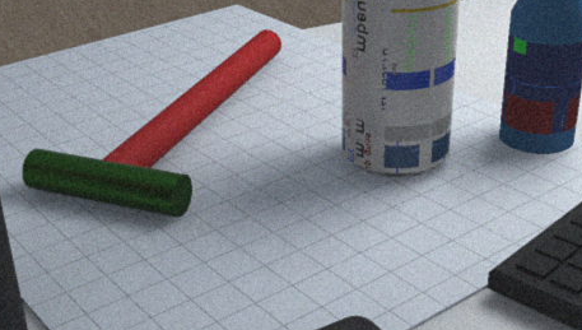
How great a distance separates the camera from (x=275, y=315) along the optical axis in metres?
0.45

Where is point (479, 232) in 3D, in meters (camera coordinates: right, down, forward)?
(0.110, 0.039, 0.517)

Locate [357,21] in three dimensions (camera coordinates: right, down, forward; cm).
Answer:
(4.0, -8.8, 53.7)

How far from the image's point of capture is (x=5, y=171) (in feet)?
1.97

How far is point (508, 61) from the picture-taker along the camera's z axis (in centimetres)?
59.4

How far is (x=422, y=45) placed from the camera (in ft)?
1.74

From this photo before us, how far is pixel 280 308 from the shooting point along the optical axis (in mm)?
456

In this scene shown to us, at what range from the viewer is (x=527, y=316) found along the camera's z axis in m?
0.45

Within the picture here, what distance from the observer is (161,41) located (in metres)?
0.82

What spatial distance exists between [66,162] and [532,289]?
0.959 ft

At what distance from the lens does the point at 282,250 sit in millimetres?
505

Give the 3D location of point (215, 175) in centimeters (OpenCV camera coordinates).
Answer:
(-5.0, 0.7, 58.7)

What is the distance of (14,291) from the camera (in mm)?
413
